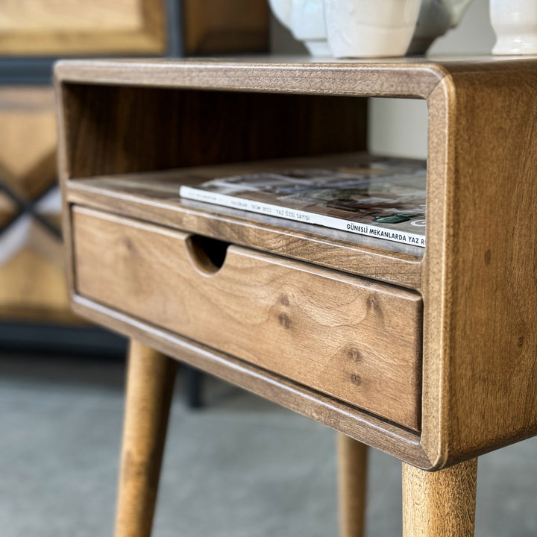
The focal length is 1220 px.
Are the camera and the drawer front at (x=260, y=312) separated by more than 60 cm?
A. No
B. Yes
B

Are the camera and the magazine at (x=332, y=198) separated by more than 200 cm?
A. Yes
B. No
B

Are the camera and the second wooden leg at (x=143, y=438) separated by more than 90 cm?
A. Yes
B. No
A

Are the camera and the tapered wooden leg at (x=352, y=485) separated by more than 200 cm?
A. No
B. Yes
A

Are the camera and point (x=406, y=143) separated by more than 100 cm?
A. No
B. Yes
B

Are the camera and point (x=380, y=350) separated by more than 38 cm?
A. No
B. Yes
B

